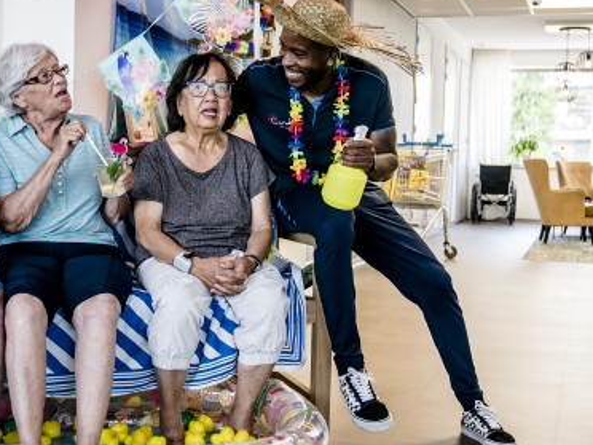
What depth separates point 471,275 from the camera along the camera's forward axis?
6.64 metres

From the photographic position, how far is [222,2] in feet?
10.2

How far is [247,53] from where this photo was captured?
3.49 m

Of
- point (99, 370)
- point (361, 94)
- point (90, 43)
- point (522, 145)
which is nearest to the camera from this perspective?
point (99, 370)

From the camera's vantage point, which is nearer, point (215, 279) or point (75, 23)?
point (215, 279)

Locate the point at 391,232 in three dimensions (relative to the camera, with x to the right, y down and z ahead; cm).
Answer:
(31, 3, 260)

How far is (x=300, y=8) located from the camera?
2499mm

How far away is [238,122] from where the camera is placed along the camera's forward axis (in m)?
2.72

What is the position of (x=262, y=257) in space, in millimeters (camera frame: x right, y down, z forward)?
(-104, 105, 2345)

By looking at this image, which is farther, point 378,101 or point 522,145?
point 522,145

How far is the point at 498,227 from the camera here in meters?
11.8

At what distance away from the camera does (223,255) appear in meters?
2.32

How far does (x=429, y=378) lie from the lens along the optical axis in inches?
132

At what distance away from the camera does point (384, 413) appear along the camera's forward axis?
7.94 ft

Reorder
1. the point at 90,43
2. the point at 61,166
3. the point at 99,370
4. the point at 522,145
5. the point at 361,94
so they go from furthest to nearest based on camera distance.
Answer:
the point at 522,145, the point at 90,43, the point at 361,94, the point at 61,166, the point at 99,370

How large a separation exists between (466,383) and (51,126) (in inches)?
61.0

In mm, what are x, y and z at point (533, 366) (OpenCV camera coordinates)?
(1063, 649, 3647)

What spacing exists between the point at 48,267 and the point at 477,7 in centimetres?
780

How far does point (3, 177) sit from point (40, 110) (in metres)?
0.23

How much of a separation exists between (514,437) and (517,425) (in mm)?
195

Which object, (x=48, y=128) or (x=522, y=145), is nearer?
(x=48, y=128)

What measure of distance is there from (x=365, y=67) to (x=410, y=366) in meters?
1.48

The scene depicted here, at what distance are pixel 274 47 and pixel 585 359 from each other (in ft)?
7.32
